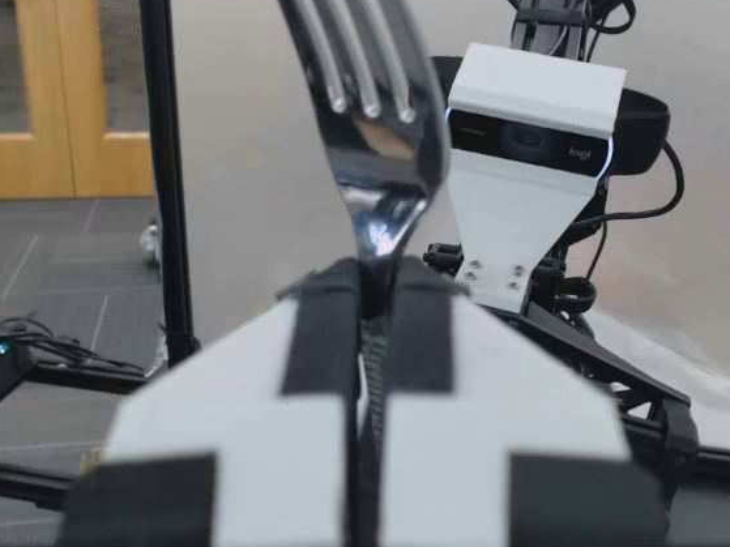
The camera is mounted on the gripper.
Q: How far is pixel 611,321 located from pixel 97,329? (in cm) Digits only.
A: 196.9
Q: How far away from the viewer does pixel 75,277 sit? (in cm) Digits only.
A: 294.6
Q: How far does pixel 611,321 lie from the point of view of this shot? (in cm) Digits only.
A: 94.8
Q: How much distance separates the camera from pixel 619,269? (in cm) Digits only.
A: 92.2
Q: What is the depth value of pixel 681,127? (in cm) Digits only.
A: 80.6
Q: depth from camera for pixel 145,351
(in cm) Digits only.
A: 244.9
